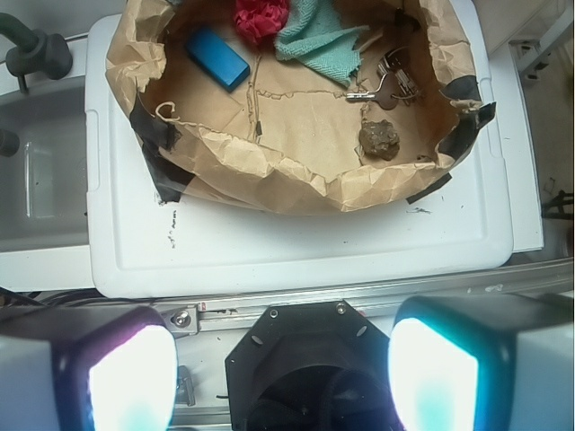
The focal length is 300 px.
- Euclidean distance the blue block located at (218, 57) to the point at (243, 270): 21 centimetres.
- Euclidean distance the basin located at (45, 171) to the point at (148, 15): 21 centimetres.
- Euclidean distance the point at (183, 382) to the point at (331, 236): 20 centimetres.
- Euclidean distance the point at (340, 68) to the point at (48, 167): 32 centimetres.
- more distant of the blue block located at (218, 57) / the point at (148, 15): The blue block located at (218, 57).
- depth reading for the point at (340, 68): 28 centimetres.
